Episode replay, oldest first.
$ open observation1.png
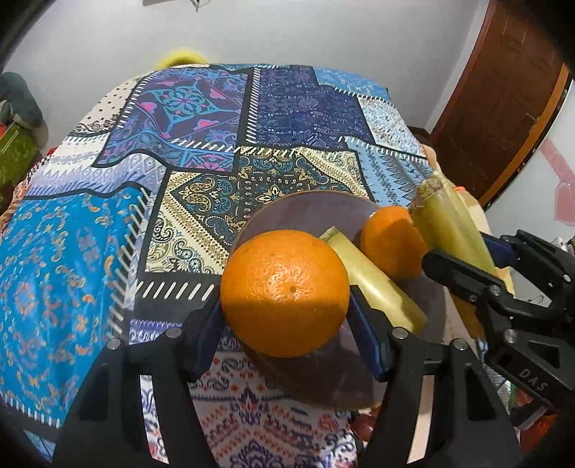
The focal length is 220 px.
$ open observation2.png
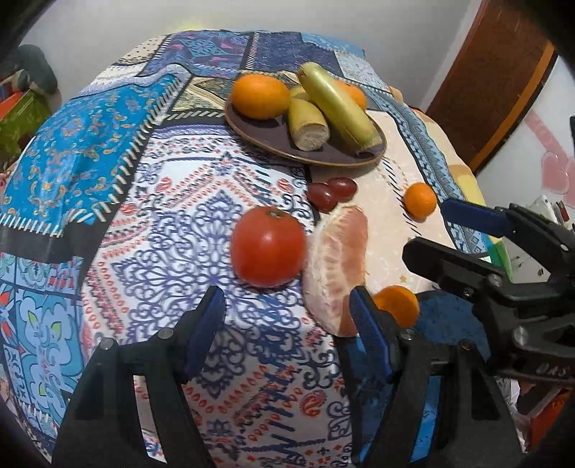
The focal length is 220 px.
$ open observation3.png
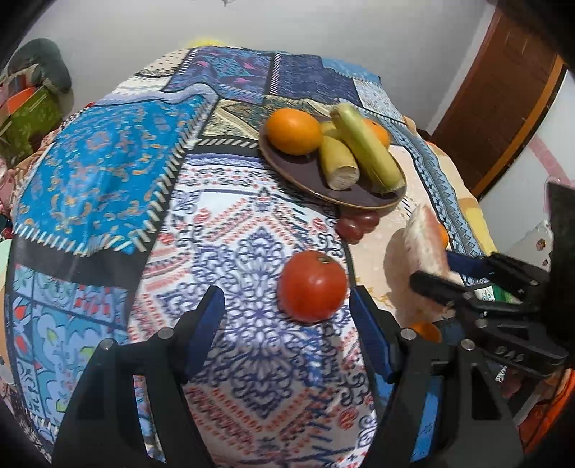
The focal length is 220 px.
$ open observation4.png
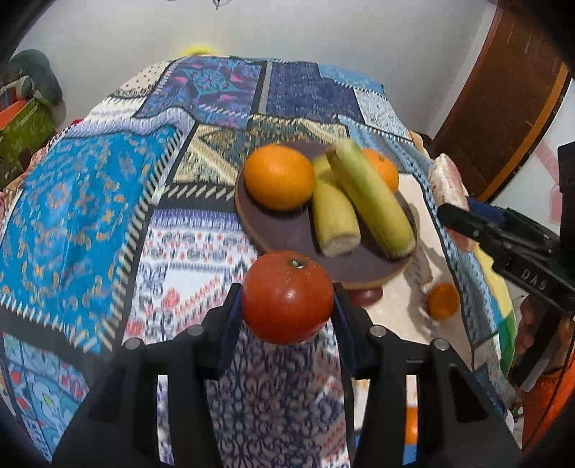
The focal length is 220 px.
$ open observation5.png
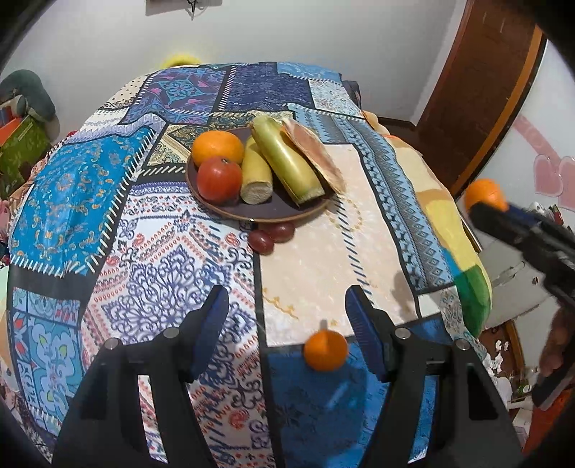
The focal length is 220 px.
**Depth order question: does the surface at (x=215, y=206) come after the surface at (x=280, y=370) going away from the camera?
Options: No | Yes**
Yes

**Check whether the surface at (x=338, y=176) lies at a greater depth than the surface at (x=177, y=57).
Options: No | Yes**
No

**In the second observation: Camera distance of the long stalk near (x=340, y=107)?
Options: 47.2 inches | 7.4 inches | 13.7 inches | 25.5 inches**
7.4 inches

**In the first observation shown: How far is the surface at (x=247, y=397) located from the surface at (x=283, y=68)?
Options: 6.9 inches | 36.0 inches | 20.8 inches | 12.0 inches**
20.8 inches

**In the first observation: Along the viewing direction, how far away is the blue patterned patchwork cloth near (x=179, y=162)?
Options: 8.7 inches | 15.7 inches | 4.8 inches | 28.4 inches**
8.7 inches

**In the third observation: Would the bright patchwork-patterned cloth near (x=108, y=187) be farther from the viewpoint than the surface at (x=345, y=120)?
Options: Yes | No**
No

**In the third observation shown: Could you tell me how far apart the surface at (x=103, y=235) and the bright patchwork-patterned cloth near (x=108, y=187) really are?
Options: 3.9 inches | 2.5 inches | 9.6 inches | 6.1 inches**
2.5 inches

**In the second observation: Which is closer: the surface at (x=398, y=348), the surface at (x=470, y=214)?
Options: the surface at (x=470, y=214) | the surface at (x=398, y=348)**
the surface at (x=398, y=348)

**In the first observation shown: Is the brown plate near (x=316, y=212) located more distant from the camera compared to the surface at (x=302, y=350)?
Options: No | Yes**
Yes

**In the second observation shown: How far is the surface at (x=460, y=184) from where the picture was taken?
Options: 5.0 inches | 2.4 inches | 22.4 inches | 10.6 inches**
10.6 inches

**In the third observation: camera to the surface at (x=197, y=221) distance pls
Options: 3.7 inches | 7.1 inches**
7.1 inches

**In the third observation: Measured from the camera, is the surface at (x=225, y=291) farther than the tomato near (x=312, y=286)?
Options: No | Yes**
Yes

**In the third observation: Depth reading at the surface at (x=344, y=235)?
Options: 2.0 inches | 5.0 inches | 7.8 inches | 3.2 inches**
7.8 inches

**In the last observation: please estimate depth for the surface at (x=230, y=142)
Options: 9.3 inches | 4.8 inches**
9.3 inches

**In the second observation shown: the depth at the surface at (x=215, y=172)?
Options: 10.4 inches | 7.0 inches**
7.0 inches

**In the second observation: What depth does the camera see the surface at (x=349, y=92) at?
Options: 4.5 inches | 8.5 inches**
8.5 inches

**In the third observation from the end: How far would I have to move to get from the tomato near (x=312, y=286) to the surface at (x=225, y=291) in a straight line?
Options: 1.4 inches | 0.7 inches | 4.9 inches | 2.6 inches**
2.6 inches

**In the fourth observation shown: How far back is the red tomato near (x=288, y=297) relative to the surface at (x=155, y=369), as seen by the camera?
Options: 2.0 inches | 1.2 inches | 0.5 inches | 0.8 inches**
1.2 inches

